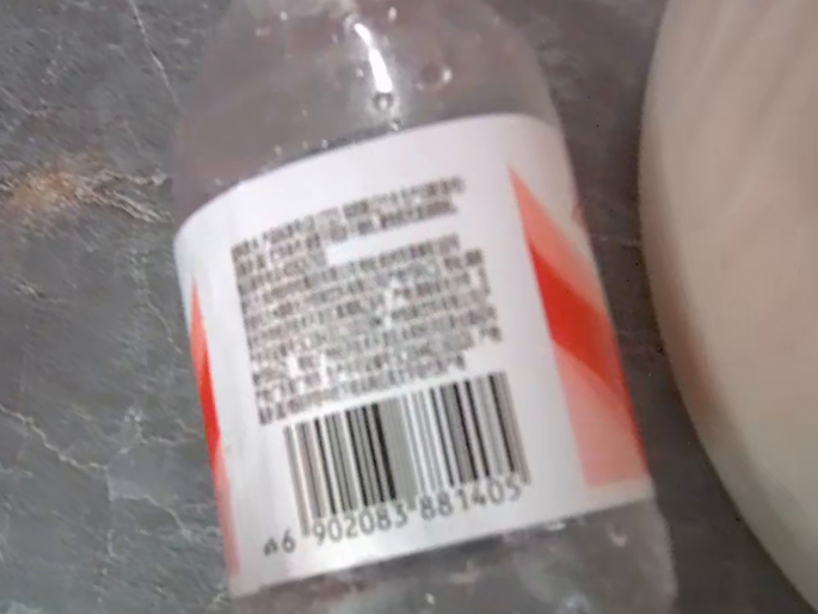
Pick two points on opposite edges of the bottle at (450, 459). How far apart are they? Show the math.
Actual span ≈ 5.5 cm
Edge pixels: (217, 499), (634, 429)
Apparent span = √((634 - 217)² + (499 - 429)²) = 423 px
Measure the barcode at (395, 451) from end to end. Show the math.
Actual span ≈ 2.9 cm
Edge pixels: (292, 478), (516, 421)
Apparent span = √((516 - 292)² + (478 - 421)²) = 231 px
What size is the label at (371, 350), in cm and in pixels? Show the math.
Actual span ≈ 5.5 cm
Edge pixels: (200, 391), (603, 297)
Apparent span = √((603 - 200)² + (391 - 297)²) = 414 px
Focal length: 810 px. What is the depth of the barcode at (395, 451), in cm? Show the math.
Depth = focal length × actual span / apparent span = 810 × 2.9 / 231 = 10.2 cm
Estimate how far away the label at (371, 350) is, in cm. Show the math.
Depth = focal length × actual span / apparent span = 810 × 5.5 / 414 = 10.8 cm
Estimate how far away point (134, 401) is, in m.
0.17
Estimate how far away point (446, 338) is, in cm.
9.9
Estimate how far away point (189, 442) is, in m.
0.16
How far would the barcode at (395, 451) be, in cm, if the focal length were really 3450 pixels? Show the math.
Depth = focal length × actual span / apparent span = 3450 × 2.9 / 231 = 43.3 cm
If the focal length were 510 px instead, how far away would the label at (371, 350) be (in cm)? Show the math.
Depth = focal length × actual span / apparent span = 510 × 5.5 / 414 = 6.8 cm
